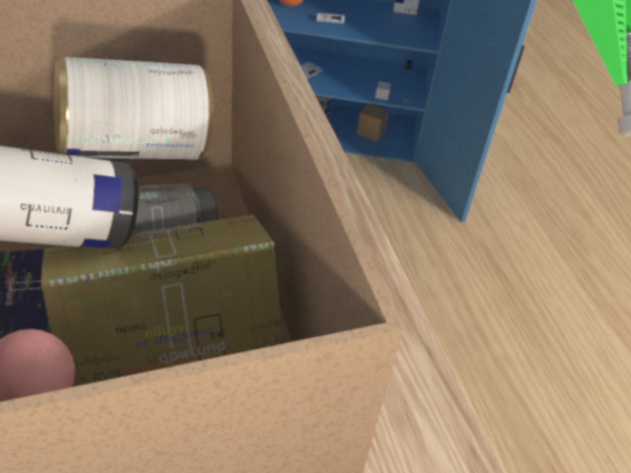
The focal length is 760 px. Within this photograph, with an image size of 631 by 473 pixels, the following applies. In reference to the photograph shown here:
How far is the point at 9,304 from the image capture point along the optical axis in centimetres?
66.3

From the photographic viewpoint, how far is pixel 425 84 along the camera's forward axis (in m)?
2.095

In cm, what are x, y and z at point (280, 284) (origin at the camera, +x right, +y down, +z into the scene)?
(-3.1, 4.3, 67.8)

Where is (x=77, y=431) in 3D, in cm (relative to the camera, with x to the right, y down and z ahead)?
(-12.3, 10.1, 39.6)

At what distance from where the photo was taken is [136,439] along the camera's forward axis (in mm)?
418

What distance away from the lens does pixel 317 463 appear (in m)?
0.510

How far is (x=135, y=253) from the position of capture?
56.9cm

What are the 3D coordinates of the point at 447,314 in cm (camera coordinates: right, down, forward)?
(31.1, 18.4, 178.3)

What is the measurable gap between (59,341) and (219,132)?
0.351 m

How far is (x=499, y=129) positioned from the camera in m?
2.291

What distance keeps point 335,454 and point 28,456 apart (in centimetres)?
19.9

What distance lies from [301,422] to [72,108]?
269 millimetres

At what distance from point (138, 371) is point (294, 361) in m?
0.208

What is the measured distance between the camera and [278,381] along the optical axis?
1.375 ft

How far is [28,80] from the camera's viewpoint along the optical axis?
0.680 metres

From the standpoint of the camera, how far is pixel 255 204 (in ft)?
2.390

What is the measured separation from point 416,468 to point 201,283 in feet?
0.738
